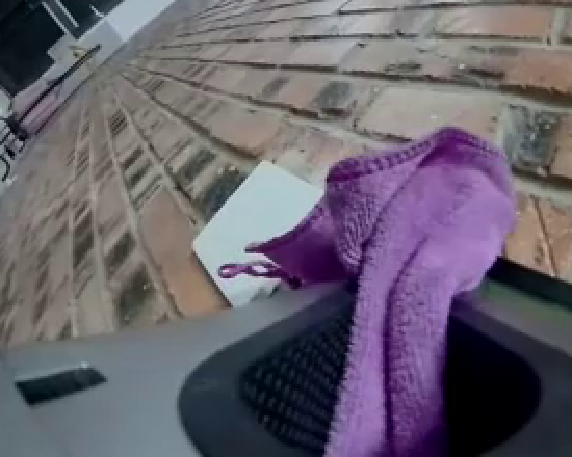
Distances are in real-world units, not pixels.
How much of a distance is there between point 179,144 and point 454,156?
378mm

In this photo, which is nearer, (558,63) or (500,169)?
(500,169)

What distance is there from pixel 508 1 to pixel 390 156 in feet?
0.827

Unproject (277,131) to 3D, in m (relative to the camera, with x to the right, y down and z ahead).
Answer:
(-0.010, -0.085, 0.280)

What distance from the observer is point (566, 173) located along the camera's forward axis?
112 mm

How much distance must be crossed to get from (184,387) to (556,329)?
81 millimetres

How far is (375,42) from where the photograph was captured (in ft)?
0.877

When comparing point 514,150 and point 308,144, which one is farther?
point 308,144

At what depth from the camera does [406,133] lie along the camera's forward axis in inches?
7.37

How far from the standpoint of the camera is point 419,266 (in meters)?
0.090

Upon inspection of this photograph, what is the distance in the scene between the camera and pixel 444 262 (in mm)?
89

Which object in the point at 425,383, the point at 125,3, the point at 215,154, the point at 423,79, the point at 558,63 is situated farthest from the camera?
the point at 125,3

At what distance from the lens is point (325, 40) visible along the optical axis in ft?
1.090

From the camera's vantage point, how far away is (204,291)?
230 millimetres

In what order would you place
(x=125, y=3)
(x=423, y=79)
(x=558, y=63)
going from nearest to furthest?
(x=558, y=63) → (x=423, y=79) → (x=125, y=3)

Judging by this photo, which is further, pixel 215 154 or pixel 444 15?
pixel 215 154

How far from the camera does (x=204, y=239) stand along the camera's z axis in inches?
9.58

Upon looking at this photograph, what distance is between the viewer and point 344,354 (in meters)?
0.093

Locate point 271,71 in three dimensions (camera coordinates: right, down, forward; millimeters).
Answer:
(-26, -191, 366)

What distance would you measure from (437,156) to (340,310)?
0.185ft

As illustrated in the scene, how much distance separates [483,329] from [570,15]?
0.253 meters

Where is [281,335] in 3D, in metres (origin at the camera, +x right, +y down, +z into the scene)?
(-0.002, 0.025, 0.077)
